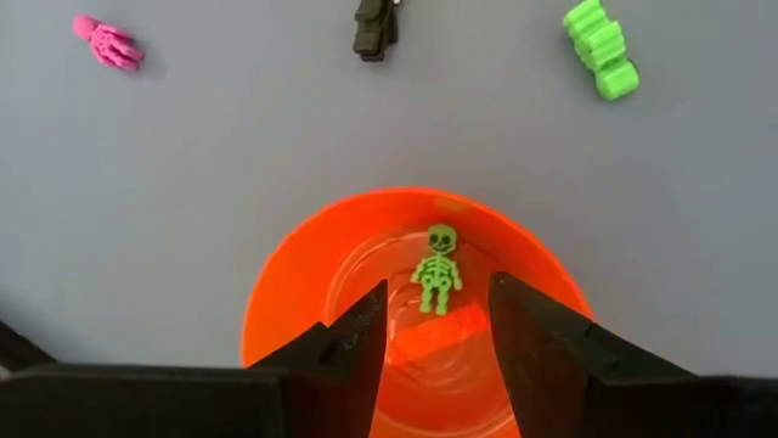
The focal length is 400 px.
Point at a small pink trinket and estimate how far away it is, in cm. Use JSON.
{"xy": [114, 50], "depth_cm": 19.5}
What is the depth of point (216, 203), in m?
0.194
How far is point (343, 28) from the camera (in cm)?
17.4
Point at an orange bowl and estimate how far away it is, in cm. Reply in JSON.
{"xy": [358, 245], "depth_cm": 15.7}
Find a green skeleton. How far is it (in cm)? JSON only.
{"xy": [435, 274], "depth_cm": 15.1}
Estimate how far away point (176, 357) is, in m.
0.206
